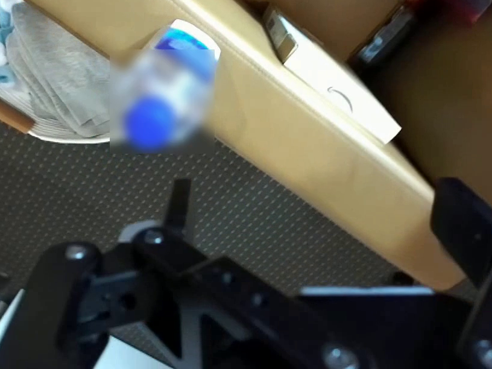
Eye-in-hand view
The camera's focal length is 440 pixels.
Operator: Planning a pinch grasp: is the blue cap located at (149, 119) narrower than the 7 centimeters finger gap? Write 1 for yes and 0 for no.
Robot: 1
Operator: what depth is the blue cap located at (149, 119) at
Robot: 27.6 centimeters.
